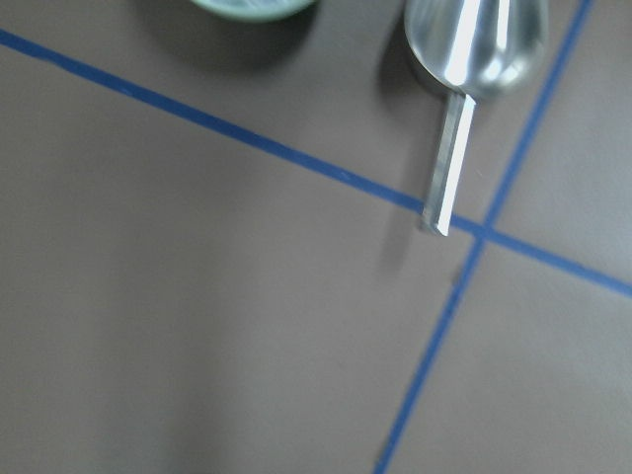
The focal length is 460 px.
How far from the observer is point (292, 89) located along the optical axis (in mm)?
332

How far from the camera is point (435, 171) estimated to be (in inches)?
11.54

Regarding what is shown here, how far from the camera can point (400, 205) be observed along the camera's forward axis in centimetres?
34.5

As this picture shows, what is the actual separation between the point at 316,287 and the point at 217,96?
0.517 ft

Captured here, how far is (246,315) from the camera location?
34.2cm

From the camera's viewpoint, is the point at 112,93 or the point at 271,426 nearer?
the point at 112,93

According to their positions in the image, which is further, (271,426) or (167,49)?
(271,426)

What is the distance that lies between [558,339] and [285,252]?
0.23 meters

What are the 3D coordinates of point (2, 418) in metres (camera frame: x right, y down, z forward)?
(-0.231, 0.134, 0.333)

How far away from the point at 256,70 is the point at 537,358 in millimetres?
311

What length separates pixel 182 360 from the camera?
1.118ft

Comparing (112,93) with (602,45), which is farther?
(602,45)

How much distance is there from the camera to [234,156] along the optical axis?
0.33m

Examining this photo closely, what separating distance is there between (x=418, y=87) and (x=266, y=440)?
29.2cm

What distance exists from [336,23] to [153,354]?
27.7 centimetres

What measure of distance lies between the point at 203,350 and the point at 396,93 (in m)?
0.24

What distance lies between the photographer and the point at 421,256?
0.35 metres

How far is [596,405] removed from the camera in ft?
1.22

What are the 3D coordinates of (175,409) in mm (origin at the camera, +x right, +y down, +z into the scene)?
(-107, 131, 343)

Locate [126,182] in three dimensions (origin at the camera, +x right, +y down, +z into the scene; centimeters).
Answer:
(-13.6, -3.8, 32.7)

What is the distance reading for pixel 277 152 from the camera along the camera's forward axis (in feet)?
1.10
